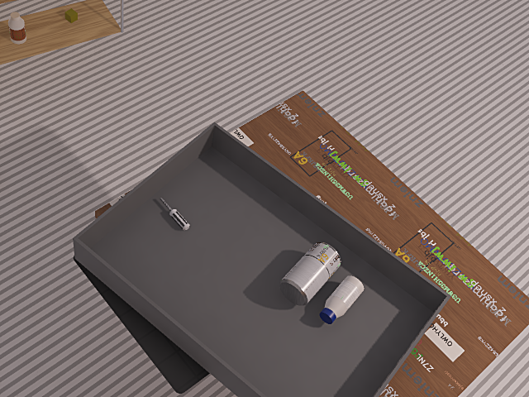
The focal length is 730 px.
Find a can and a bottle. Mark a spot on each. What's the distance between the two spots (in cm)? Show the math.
Can: pixel (310, 274), depth ≈ 137.4 cm
Bottle: pixel (341, 299), depth ≈ 138.1 cm
Gap in the image plane ≈ 7.8 cm
Depth gap = 138.1 − 137.4 = 0.7 cm
Straight-line distance = √(gap in the image plane² + depth gap²) = √(7.8² + 0.7²) = 7.8 cm
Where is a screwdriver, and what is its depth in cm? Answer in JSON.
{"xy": [177, 217], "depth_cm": 145.6}
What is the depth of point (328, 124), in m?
1.690
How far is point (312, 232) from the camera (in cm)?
150.7
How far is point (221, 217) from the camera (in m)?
1.492
